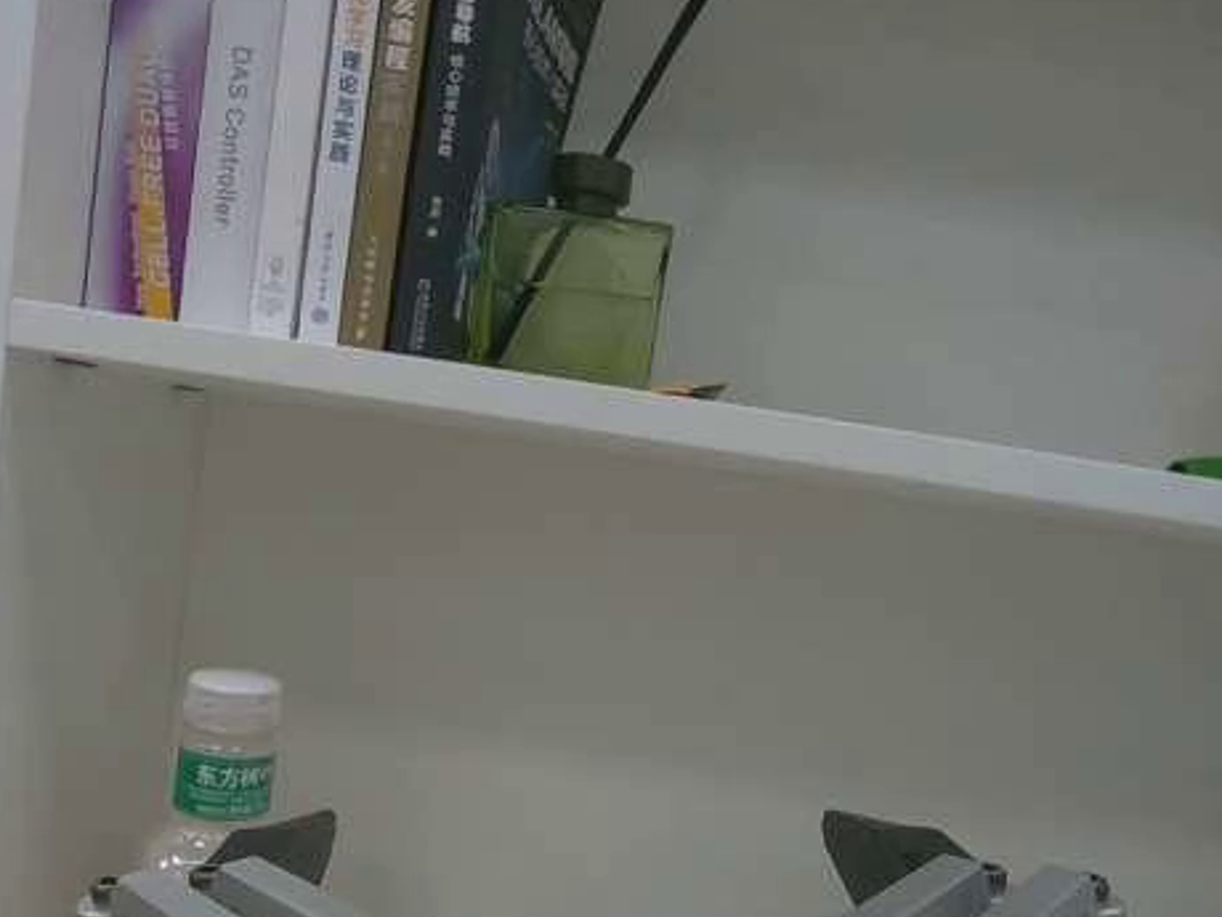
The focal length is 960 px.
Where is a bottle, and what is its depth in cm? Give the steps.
Location: (232, 708)
Endpoints: (175, 763), (274, 786)
Span in pixels = sqrt((274 - 175)^2 + (786 - 763)^2) = 102 px
True span: about 4.0 cm
Distance from the camera = focal length * true span / span in pixels = 960 * 4.0 / 102 = 37.6 cm
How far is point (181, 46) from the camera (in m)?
0.386
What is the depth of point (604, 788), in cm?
57.4
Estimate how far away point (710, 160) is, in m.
0.540
